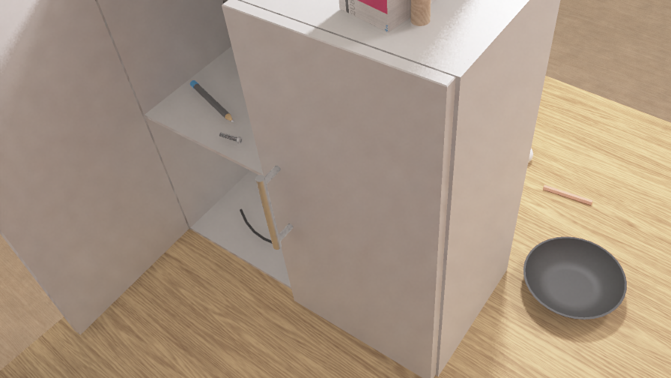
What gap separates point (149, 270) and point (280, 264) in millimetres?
219

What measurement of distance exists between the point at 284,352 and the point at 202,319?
0.473 feet

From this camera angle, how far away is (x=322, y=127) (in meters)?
0.637

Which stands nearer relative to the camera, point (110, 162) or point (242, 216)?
point (110, 162)

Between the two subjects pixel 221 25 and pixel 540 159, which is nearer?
pixel 221 25

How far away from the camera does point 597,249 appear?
3.195ft

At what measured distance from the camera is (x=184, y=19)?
0.903m

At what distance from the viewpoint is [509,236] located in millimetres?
913

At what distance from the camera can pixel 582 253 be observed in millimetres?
986

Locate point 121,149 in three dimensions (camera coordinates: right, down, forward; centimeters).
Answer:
(-30.2, -5.6, 90.5)

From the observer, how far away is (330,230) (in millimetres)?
769

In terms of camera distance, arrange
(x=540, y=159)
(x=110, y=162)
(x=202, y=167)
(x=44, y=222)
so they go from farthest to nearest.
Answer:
1. (x=540, y=159)
2. (x=202, y=167)
3. (x=110, y=162)
4. (x=44, y=222)

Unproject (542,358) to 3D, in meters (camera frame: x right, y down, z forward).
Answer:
(0.290, 0.237, 0.896)

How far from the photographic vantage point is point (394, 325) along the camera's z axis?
2.735 feet

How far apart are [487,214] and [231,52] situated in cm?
48.2

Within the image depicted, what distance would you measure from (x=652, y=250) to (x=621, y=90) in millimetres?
1557

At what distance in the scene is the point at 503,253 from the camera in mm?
927

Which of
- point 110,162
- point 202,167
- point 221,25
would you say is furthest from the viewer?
point 202,167

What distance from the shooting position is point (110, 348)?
3.168 feet

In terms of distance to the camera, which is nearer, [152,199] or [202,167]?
[152,199]

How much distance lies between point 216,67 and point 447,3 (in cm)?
48.7

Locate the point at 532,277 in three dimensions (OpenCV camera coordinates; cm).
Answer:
(29.6, 13.4, 96.5)

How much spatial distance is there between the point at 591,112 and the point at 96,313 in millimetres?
948
